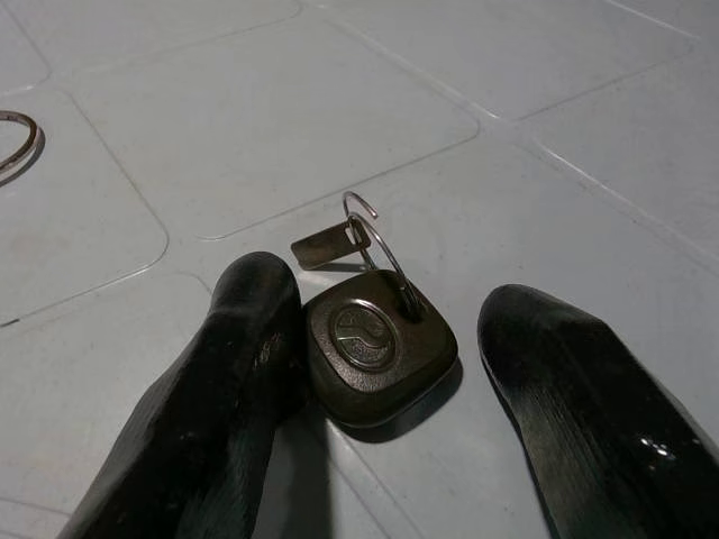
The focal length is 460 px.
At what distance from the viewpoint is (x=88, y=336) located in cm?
11.3

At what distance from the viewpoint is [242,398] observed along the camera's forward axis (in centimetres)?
6.5

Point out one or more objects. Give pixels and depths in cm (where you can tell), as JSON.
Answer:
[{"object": "small metal tag", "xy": [322, 244], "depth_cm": 12.3}, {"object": "silver wire ring", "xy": [390, 255]}]

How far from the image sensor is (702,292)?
0.383 ft

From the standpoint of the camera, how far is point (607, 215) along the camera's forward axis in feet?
0.439

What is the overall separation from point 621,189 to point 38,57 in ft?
0.757

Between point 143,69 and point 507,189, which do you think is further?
point 143,69

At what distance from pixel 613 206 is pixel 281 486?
0.119 m

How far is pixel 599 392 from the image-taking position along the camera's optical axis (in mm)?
63

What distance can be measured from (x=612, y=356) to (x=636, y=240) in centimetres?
7.5

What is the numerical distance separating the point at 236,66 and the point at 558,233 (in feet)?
0.459

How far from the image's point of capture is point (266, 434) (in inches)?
3.40

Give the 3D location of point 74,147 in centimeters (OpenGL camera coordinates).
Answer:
(-9.9, 4.1, -15.7)

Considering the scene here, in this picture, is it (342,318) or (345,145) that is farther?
(345,145)

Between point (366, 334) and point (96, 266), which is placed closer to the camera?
point (366, 334)

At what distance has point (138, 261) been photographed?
12.7cm

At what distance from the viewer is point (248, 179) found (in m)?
0.145

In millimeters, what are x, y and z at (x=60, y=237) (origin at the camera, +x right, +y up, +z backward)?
(-88, 9, -133)
